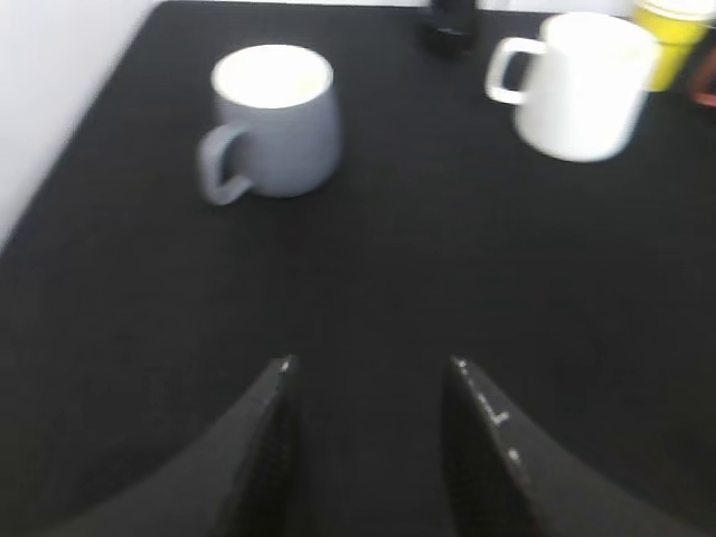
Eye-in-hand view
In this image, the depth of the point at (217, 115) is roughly 47.7 centimetres.
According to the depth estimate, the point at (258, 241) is 38.0 centimetres from the camera.
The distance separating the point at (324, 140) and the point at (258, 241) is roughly 8.6 centimetres.
